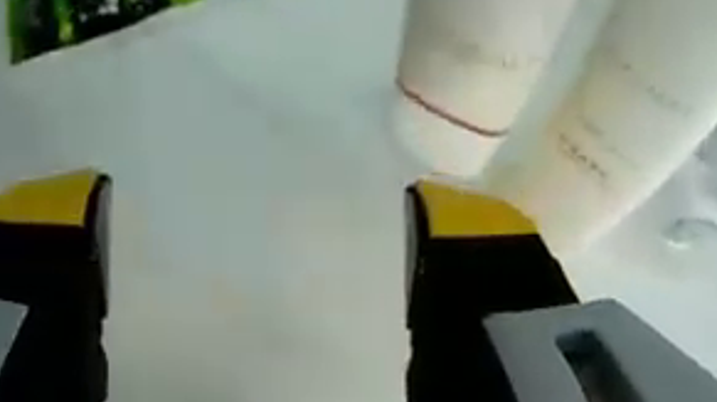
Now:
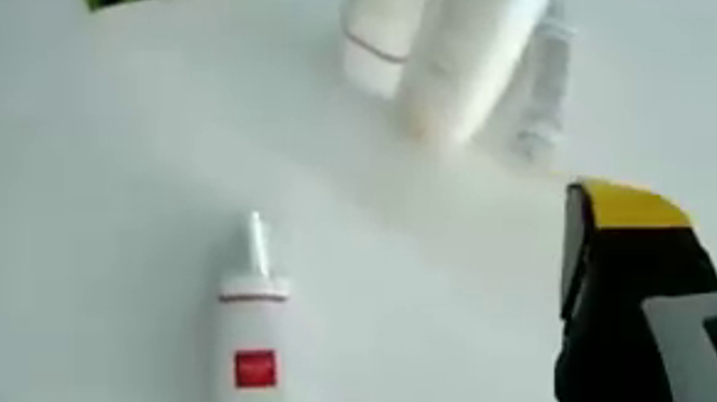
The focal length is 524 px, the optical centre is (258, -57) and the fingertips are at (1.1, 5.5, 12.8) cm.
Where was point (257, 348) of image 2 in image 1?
out of view
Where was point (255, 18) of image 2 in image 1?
[253, 58]
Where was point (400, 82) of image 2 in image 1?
[493, 162]
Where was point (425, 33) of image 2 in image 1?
[553, 82]
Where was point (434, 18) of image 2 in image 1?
[577, 55]
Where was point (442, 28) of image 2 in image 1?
[589, 72]
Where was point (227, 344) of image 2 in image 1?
out of view
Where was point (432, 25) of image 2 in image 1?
[570, 68]
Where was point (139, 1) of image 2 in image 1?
[81, 43]
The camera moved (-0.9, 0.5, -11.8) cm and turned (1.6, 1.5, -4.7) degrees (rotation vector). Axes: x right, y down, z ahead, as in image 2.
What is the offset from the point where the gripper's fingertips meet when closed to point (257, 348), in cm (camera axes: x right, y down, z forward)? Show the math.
In image 1: out of view, so can't triangulate
Estimated depth ≈ 14.2 cm
Right of the camera ≈ -0.1 cm
Down from the camera ≈ 14.1 cm
Offset = (right, down, depth) - fingertips = (-0.1, 14.1, 14.2) - (1.1, 5.5, 12.8) = (-1.2, 8.6, 1.4) cm
If I closed now, would that point be between the fingertips? no
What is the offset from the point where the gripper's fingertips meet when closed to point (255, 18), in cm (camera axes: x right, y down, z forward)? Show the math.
In image 1: (253, 58)
Lens distortion: small
Without the rotation = (253, 58) rotated by (-1.6, -1.5, 4.7) degrees = (229, 72)
Parallax in y = 72 - 18 = 54 px
Pixels from centre = 72 - (-57) = 129 px
Depth = (focal length × move down - pixels from centre × move ahead) / parallax = (524 × 0.5 - 129 × (-11.8)) / 54 = (262 - (-1522.2)) / 54 = 1784.2 / 54 = 33.0 cm
Right of the camera = (x - centre x) × depth / focal length = (255 - 258) × 33.0 / 524 = -0.2 cm
Down from the camera = (y - centre y) × depth / focal length = (18 - (-57)) × 33.0 / 524 = 4.7 cm
Offset = (right, down, depth) - fingertips = (-0.2, 4.7, 33.0) - (1.1, 5.5, 12.8) = (-1.3, -0.8, 20.2) cm
If I closed now, would that point be between the fingertips? no
